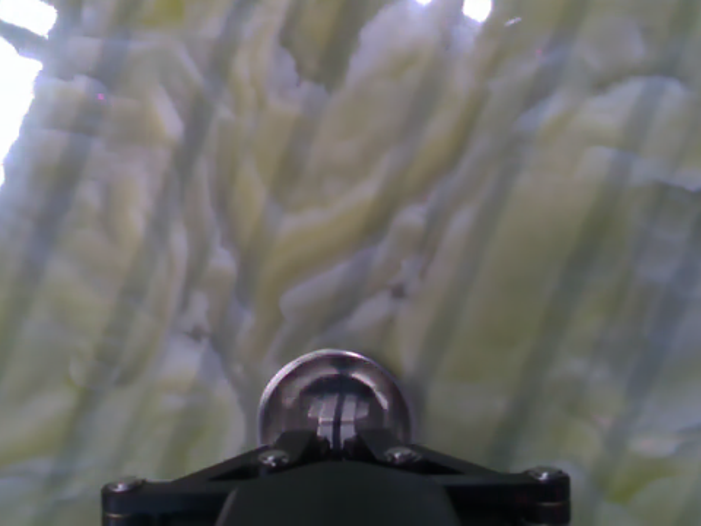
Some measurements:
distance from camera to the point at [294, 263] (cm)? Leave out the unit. 26.0
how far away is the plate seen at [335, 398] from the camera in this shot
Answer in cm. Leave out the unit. 25.3
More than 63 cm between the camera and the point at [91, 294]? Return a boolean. false
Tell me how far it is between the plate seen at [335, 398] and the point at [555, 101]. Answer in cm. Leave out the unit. 14.2
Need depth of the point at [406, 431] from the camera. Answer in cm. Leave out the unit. 26.0
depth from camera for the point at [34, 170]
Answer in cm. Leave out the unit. 25.8
